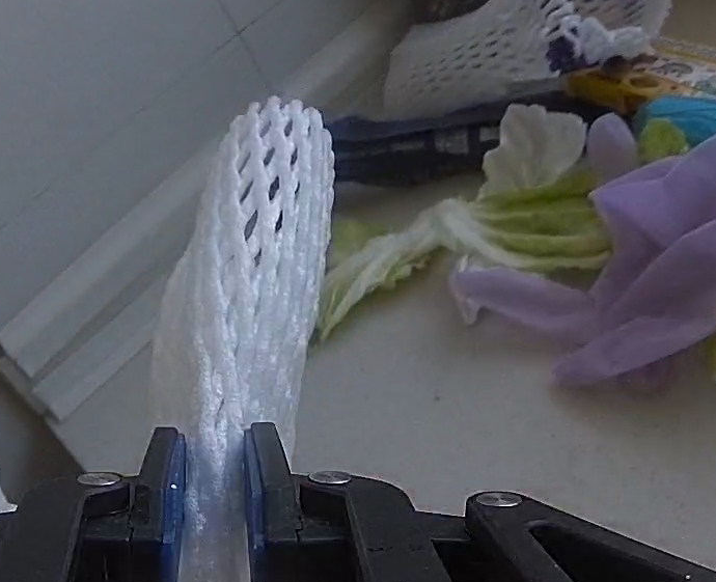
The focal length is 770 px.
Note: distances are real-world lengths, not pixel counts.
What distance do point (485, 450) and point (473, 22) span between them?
0.882 ft

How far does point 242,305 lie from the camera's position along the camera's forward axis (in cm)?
13.8

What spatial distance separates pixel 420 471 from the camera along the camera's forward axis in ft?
1.08

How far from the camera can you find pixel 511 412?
33.4 centimetres

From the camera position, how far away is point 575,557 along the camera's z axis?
82mm

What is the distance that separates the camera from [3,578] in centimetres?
6.7

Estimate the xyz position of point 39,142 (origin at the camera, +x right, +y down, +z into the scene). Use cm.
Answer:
(-18.1, -8.6, 41.8)

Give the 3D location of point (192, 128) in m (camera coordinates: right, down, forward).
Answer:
(-0.103, -0.103, 0.481)

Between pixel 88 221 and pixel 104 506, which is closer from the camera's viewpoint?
pixel 104 506

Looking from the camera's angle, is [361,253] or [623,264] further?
[361,253]

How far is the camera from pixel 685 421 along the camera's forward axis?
29.3 cm

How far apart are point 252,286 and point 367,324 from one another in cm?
27.1

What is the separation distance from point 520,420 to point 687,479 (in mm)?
80

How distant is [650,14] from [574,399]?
21.9cm

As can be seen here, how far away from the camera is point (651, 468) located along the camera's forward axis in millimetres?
285

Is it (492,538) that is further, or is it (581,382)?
(581,382)

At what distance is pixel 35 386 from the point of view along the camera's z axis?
0.44 metres

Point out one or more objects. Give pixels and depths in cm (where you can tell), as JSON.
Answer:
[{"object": "purple glove", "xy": [705, 258], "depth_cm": 28.7}, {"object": "counter", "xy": [580, 455], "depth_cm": 30.4}, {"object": "white foam fruit net", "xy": [253, 269]}]
